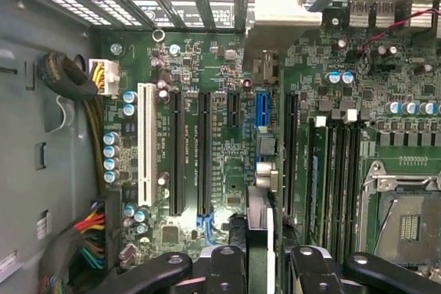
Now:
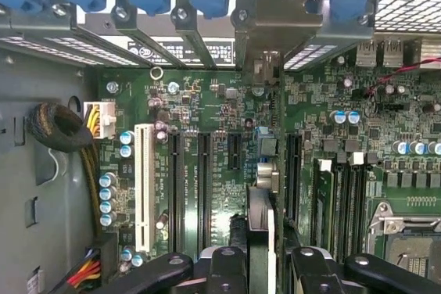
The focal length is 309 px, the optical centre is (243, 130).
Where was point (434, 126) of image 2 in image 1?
[425, 87]
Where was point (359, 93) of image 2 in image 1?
[352, 53]
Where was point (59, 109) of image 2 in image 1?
[66, 60]
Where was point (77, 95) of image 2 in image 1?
[82, 54]
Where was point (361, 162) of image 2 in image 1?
[355, 118]
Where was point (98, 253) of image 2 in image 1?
[103, 206]
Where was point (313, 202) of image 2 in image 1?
[309, 160]
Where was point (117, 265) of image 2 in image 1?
[120, 221]
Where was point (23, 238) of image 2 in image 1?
[33, 178]
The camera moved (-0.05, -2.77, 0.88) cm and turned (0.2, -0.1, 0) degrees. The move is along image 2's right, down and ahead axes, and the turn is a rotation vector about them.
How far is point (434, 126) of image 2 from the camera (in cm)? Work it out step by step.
In image 1: (425, 87)
Lens distortion: small
Without the rotation = (425, 87) rotated by (-0.2, 0.1, 0) degrees = (426, 88)
Parallax in y = 88 − 126 = -38 px
Pixels from centre = 88 − 130 = -42 px
Depth = (focal length × move down − pixels from centre × move ahead) / parallax = (309 × (-2.77) − (-42) × 0.88) / (-38) = (-855.93 − (-36.96)) / (-38) = -818.97 / (-38) = 21.6 cm
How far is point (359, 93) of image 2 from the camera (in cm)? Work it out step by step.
In image 1: (352, 53)
Lens distortion: small
Without the rotation = (352, 53) rotated by (-0.2, 0.1, 0) degrees = (353, 54)
Parallax in y = 54 − 93 = -39 px
Pixels from centre = 54 − 130 = -76 px
Depth = (focal length × move down − pixels from centre × move ahead) / parallax = (309 × (-2.77) − (-76) × 0.88) / (-39) = (-855.93 − (-66.88)) / (-39) = -789.05 / (-39) = 20.2 cm
